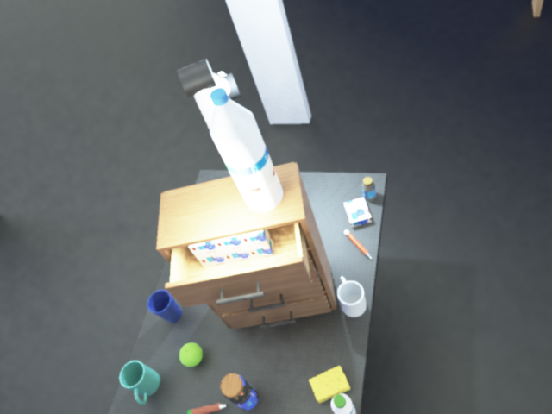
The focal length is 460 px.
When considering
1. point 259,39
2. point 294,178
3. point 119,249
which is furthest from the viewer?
point 119,249

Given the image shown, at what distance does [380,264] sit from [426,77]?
125.1 centimetres

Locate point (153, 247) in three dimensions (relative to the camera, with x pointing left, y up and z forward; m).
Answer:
(0.662, -0.216, 2.496)

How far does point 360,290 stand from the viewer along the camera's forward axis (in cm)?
135.5

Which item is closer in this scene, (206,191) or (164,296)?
(206,191)

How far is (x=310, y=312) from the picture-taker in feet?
4.507

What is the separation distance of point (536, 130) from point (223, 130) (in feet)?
6.727

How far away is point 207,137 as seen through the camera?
288.1 centimetres

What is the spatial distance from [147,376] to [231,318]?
291mm

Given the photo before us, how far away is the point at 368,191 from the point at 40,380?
1.802 metres

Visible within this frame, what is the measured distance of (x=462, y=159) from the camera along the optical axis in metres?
2.327

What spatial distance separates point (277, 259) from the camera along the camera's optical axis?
1.096 metres

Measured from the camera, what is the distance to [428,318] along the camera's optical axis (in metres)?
1.926

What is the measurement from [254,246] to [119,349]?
4.769 feet

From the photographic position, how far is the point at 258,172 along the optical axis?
928 mm

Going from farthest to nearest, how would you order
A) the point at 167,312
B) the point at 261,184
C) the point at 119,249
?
the point at 119,249 → the point at 167,312 → the point at 261,184

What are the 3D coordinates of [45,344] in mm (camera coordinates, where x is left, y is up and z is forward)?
(1152, -687, 2313)

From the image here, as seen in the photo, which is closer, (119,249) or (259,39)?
(259,39)

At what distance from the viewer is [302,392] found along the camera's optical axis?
128.5 cm

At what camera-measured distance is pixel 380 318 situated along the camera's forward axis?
1.974 m

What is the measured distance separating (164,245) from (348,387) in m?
0.623

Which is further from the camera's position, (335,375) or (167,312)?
(167,312)

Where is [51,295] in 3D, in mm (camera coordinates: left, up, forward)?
(1202, -473, 2479)
